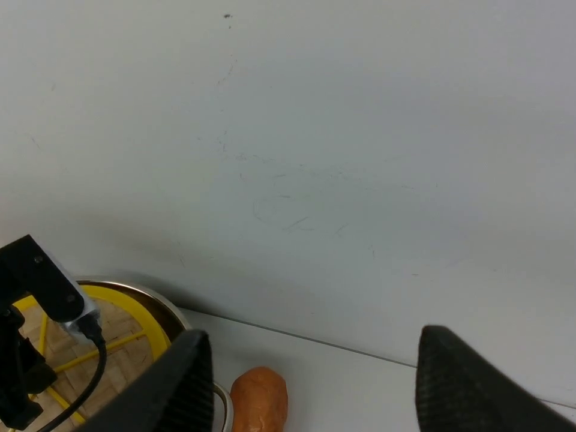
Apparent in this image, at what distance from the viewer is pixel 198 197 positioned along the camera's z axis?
52.2 centimetres

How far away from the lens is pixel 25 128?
0.518m

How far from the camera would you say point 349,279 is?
0.551 meters

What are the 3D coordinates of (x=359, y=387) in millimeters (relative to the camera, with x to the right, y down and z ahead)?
(81, 195, 613)

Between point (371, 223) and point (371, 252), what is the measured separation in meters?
0.039

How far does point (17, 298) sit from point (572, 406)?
1.887 ft

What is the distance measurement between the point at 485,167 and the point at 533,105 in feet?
0.199

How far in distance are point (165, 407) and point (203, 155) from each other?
16.02 inches

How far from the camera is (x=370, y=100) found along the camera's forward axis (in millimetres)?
389

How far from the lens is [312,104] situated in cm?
40.5

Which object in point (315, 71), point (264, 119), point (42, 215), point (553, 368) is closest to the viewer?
point (315, 71)

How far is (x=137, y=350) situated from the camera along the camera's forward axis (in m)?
0.529

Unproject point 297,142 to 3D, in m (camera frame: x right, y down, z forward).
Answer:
(0.008, -0.059, 0.436)

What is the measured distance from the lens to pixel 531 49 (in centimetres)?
33.1

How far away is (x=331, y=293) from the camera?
577 millimetres

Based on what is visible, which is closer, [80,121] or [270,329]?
[80,121]

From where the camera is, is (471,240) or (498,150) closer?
(498,150)

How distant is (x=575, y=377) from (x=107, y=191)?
52.0cm

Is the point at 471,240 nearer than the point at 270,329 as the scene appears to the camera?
Yes

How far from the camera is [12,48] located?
449 mm

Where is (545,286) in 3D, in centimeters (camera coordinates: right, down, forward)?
(22.6, 6.2, 47.6)

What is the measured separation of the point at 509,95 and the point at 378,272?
0.226m

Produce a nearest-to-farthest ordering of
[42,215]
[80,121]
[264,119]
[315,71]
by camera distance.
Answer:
[315,71]
[264,119]
[80,121]
[42,215]
